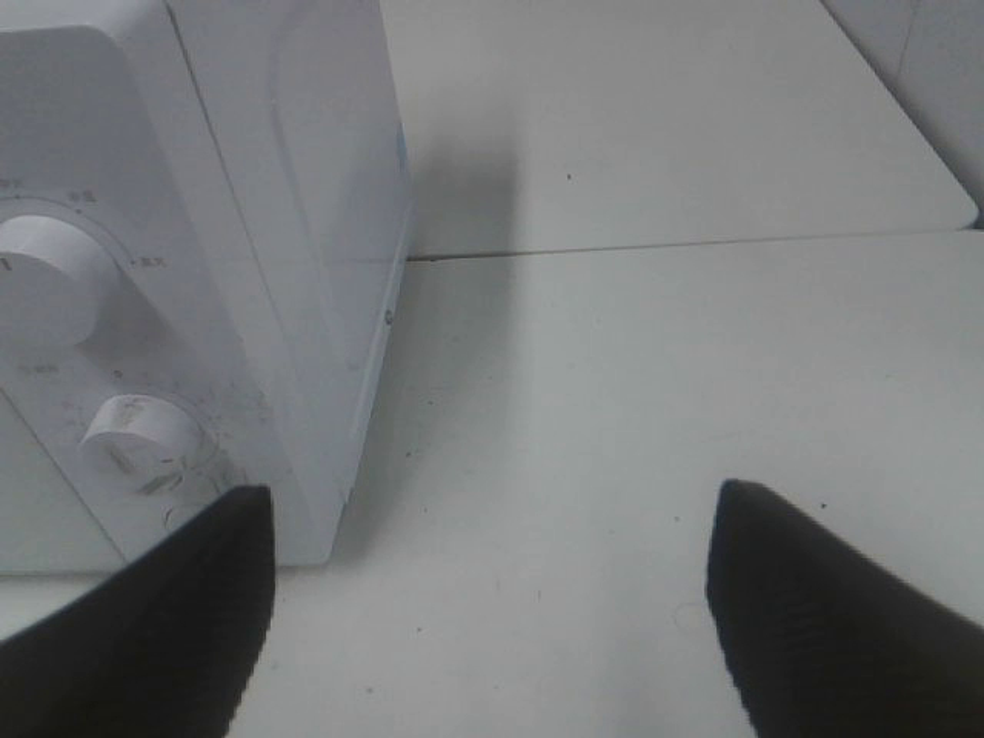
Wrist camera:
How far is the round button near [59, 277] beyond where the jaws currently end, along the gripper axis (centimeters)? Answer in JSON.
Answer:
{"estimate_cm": 11.1}
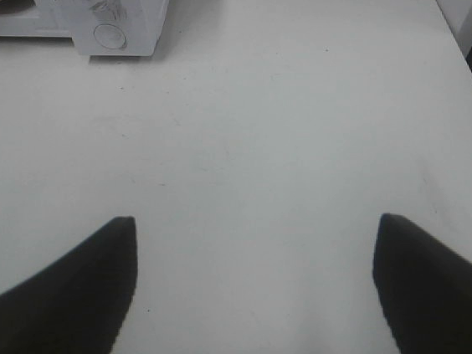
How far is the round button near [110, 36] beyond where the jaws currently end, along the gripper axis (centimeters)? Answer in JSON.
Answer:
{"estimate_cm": 40.7}
